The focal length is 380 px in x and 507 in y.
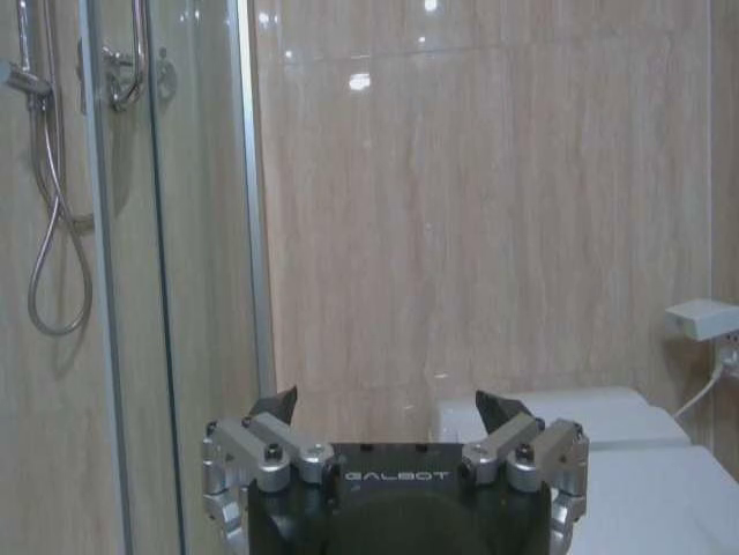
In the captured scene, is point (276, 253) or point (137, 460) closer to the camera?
point (137, 460)

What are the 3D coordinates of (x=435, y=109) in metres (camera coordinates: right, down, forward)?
(0.146, -0.302, 0.867)

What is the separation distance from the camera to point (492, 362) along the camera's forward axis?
897 millimetres

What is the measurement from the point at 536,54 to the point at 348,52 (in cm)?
43.3

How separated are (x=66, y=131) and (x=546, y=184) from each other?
1.135 m

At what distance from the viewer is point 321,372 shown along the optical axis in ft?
2.962

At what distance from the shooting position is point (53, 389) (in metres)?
0.919

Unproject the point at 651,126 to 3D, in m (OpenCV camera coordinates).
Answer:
(0.645, -0.272, 0.861)

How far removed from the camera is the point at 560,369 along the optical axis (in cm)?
89.9

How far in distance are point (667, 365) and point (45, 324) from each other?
150.9 centimetres

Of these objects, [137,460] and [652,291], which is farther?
[652,291]

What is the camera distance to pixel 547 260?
2.887ft

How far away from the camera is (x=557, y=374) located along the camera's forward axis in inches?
35.44

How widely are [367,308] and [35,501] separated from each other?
0.901 m

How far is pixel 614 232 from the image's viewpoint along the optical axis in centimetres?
87.5

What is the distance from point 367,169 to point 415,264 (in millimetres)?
199

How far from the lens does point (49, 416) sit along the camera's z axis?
0.923 m

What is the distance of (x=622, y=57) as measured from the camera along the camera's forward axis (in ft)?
2.802

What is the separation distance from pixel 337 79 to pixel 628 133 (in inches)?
26.79

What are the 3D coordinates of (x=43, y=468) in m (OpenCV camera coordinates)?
(-0.815, 0.344, 0.930)
